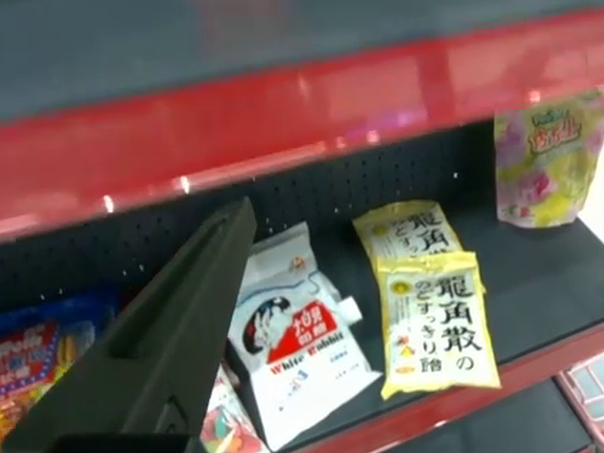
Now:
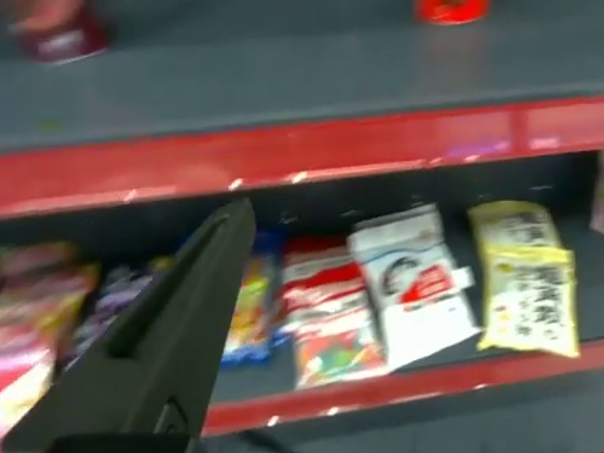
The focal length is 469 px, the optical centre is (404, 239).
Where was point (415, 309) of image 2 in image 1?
[291, 366]
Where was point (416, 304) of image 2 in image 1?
[293, 357]
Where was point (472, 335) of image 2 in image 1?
[370, 383]
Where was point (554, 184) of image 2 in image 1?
[447, 173]
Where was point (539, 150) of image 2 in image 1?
[365, 138]
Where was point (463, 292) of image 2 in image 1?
[350, 331]
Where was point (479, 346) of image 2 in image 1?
[383, 395]
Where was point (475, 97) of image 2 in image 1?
[233, 62]
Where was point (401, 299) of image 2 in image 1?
[272, 356]
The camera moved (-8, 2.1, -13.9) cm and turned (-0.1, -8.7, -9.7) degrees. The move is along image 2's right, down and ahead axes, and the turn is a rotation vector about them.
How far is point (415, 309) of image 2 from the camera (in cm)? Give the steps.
Match in image 1: (291, 366)
Lens distortion: small
Without the rotation = (291, 366) rotated by (0.1, 8.7, 9.7) degrees = (345, 347)
Disparity in x = 345 - 415 = -70 px
Pixels from centre = 345 - 404 = -59 px
Depth = (focal length * move right - pixels from centre * move ahead) / disparity = (469 * (-8) - (-59) * (-13.9)) / (-70) = (-3752 - 820.1) / (-70) = -4572.1 / (-70) = 65.3 cm
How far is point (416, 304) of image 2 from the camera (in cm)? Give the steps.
Match in image 1: (293, 357)
Lens distortion: small
Without the rotation = (293, 357) rotated by (0.1, 8.7, 9.7) degrees = (348, 339)
Disparity in x = 348 - 416 = -68 px
Pixels from centre = 348 - 404 = -56 px
Depth = (focal length * move right - pixels from centre * move ahead) / disparity = (469 * (-8) - (-56) * (-13.9)) / (-68) = (-3752 - 778.4) / (-68) = -4530.4 / (-68) = 66.6 cm
